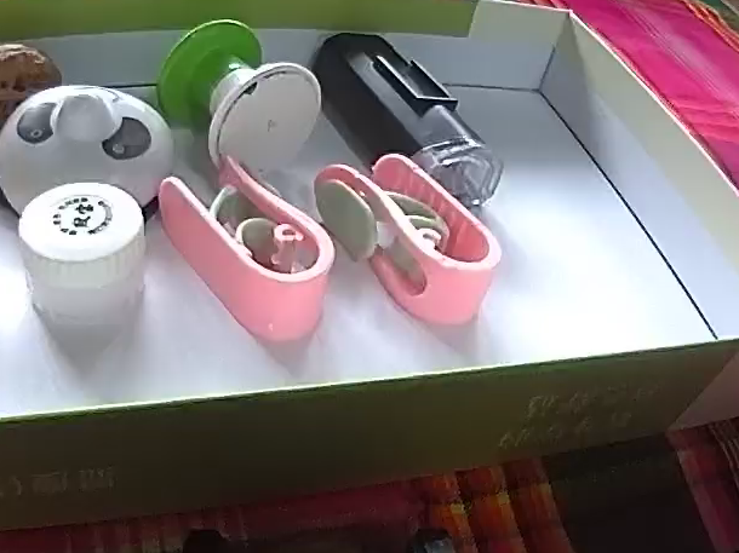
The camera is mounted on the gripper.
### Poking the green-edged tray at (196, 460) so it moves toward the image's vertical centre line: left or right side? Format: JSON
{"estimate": "left"}

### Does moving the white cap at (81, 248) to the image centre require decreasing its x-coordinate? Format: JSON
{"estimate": "no"}

